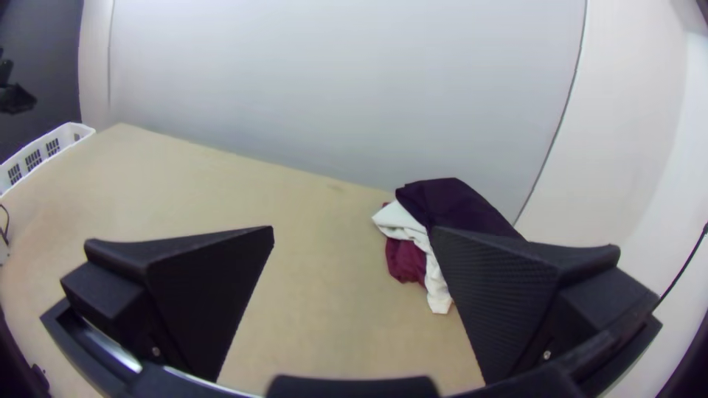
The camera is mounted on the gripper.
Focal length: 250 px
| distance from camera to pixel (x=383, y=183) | 0.758 metres |
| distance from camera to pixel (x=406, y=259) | 0.382 metres |
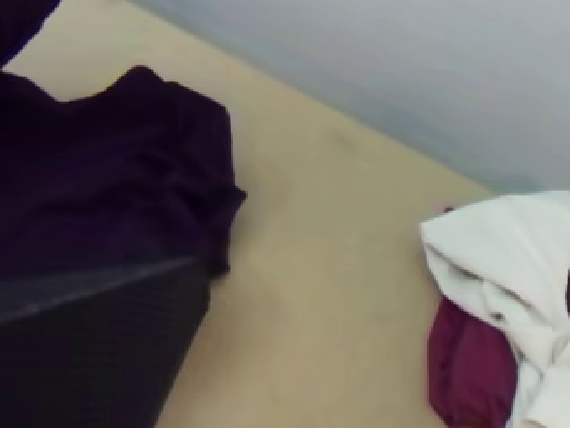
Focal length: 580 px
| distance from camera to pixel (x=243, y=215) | 0.440 metres |
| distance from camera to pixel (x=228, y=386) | 0.344 metres |
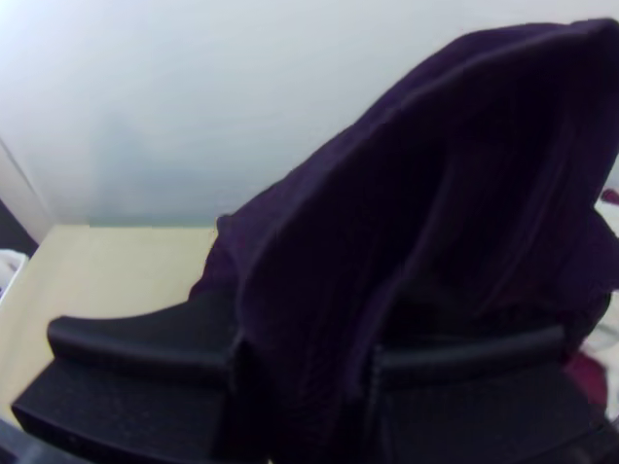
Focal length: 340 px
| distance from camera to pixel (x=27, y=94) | 0.554 metres |
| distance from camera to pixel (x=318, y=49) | 0.397 metres |
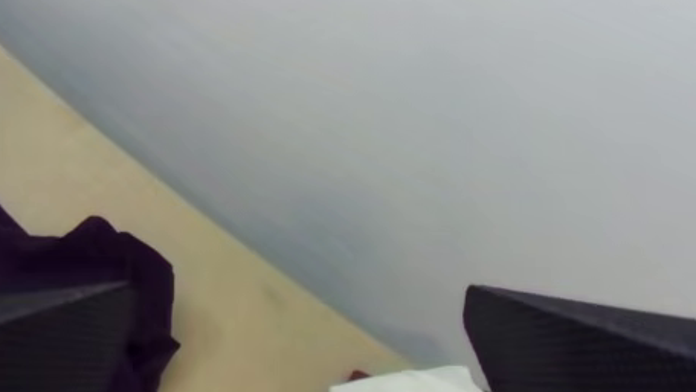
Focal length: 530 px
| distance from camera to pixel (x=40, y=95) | 0.526 metres |
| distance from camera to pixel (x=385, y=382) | 0.458 metres |
